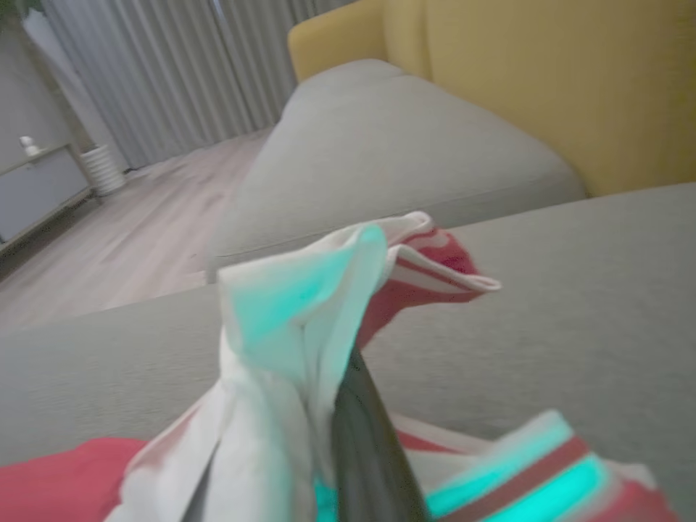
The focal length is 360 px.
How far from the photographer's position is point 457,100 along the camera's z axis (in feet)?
2.800

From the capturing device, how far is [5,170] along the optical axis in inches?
74.69

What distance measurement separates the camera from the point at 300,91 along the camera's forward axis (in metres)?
1.950

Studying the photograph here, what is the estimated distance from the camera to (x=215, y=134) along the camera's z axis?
3.512 m

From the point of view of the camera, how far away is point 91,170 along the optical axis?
270.3 cm

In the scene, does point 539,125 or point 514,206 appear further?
point 539,125

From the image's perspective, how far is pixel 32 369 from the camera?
0.306 metres

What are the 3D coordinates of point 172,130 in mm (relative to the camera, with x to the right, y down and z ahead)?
(-1738, -1298, 3457)

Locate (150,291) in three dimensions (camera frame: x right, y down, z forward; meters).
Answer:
(-0.714, 0.107, 1.216)

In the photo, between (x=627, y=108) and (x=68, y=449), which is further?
(x=627, y=108)

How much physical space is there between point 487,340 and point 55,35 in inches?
171.24

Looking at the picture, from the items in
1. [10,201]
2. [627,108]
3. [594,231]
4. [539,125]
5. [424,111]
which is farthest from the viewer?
[10,201]

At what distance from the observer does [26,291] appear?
152.9 cm

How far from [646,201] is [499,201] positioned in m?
0.175

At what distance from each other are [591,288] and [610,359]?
61mm

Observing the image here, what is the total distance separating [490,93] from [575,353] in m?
0.766

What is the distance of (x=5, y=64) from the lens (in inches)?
93.54

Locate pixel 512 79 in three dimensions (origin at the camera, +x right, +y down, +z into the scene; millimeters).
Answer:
(295, -326, 699)

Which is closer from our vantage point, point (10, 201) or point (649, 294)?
point (649, 294)

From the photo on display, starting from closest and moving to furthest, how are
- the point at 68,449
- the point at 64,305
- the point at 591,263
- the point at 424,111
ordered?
the point at 68,449 → the point at 591,263 → the point at 424,111 → the point at 64,305

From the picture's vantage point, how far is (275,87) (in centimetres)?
331.7

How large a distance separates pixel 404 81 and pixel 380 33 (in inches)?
55.90

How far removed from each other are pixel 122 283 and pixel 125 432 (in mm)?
1364
